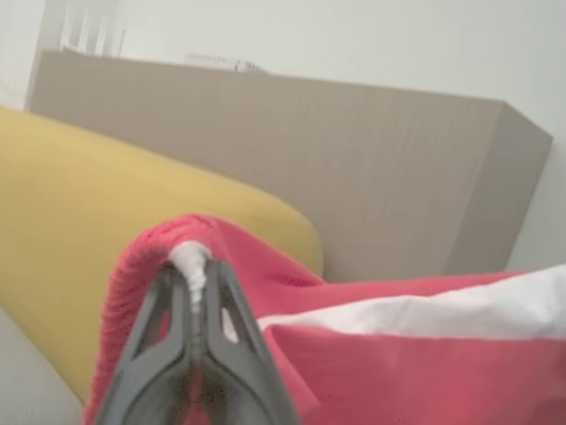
Measured from the camera, the spot at pixel (440, 3) is 1122 mm away.
The camera sees the spot at pixel (226, 25) at a depth of 1508 mm.
The estimated depth of the spot at pixel (419, 150) from the camera is 821 mm.
